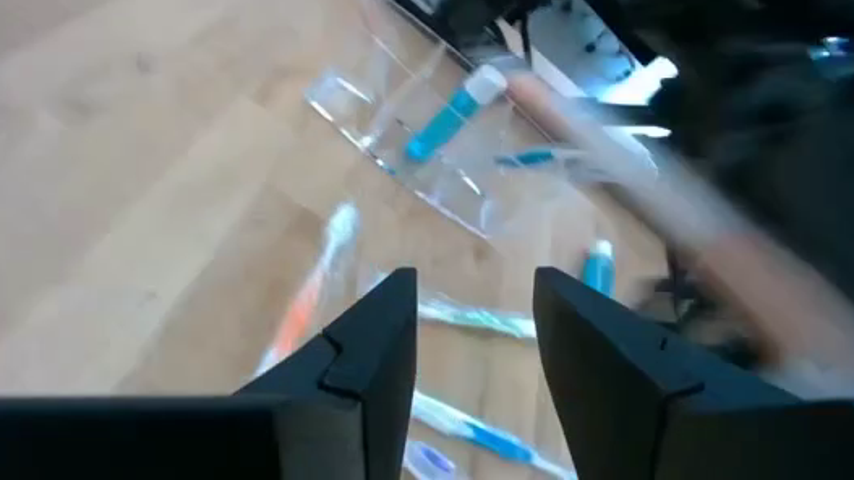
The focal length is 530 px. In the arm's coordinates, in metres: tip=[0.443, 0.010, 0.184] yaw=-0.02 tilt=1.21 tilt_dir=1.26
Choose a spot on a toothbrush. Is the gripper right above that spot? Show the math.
Toothbrush: pixel (451, 422)
Where the gripper would land: below the image
Gap right in the image ≈ 0.132 m
Gap up in the image ≈ 0.053 m
Image right, in the arm's axes = (cos(yaw), sin(yaw)) = (cos(-0.02), sin(-0.02)) = (1.000, -0.020)
Image up, in the arm's axes = (-sin(yaw), cos(yaw)) = (0.020, 1.000)
Move = gap right × image right + gap up × image up = 0.132 × (1.000, -0.020) + 0.053 × (0.020, 1.000) = (0.133, 0.050) m
Goal = tip + move = (0.443, 0.010) + (0.133, 0.050) = (0.576, 0.060) m
Length of the move = √(0.133² + 0.050²) = 0.142 m
Lined up (within 0.02 m)? 0.142 ≥ 0.02, so no
